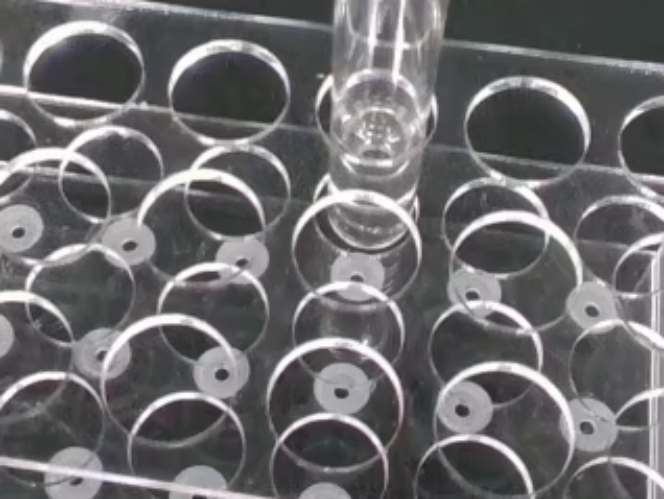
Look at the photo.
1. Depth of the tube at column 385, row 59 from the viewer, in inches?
Around 7.4 in.
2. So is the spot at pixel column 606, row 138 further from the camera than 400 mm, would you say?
no
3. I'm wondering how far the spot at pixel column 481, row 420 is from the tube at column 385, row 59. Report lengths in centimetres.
The distance is about 9.2 cm.
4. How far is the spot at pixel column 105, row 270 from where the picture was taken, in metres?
0.261 m.
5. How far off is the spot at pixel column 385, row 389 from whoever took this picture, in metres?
About 0.255 m.
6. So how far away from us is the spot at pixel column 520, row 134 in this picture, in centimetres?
28.4 cm or so.
